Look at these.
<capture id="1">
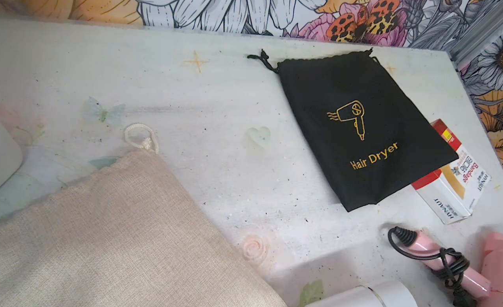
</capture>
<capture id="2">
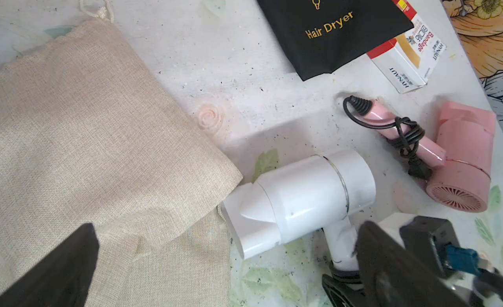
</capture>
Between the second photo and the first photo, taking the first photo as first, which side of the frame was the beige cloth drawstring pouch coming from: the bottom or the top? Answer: The bottom
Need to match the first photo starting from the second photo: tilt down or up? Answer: Up
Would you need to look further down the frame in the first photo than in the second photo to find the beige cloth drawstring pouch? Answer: Yes
